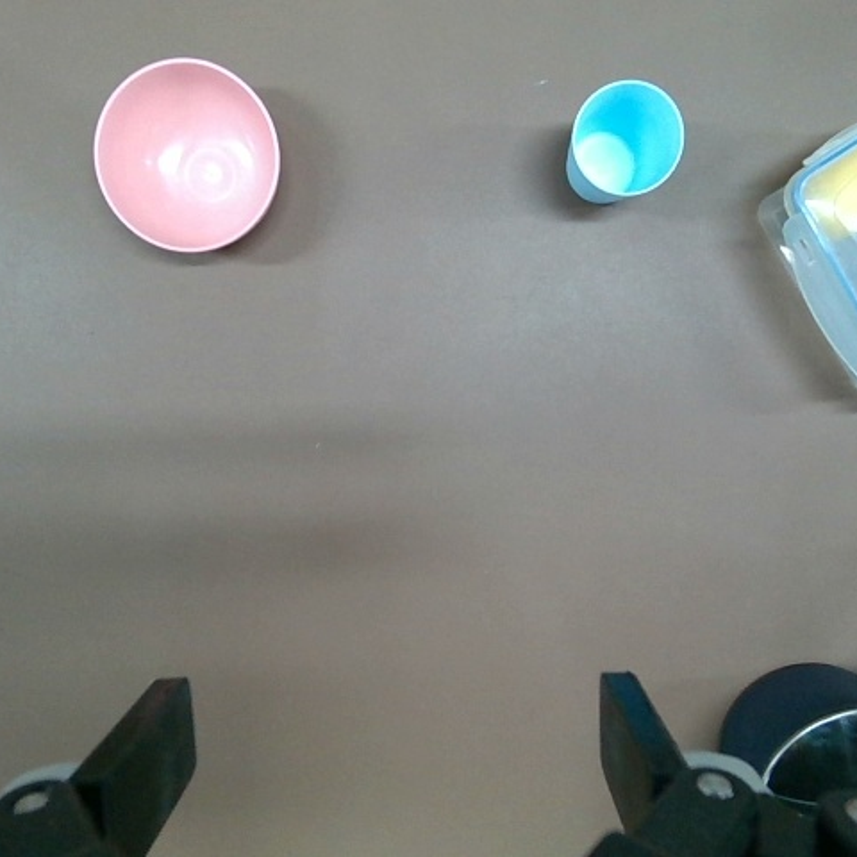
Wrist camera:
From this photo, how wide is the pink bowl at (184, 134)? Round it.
about 13 cm
